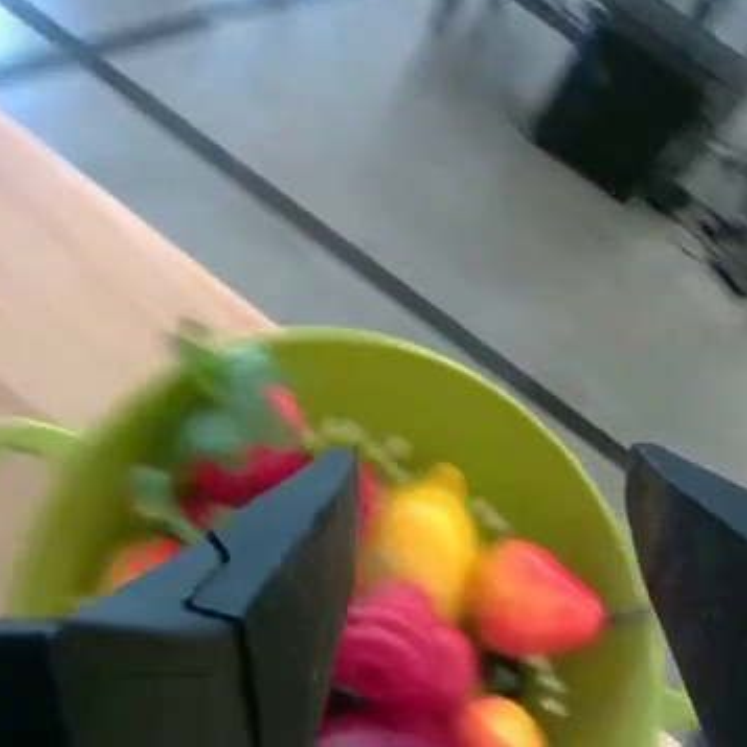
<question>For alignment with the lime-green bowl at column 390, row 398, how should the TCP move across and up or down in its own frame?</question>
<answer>In the gripper's own frame, pointing the fingers straight at the lime-green bowl at column 390, row 398 calls for a shift of 2.7 cm left and 2.6 cm down.</answer>
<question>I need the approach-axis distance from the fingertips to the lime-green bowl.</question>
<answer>Along where the gripper points, the separation between its tips and the lime-green bowl is 9.5 cm.</answer>
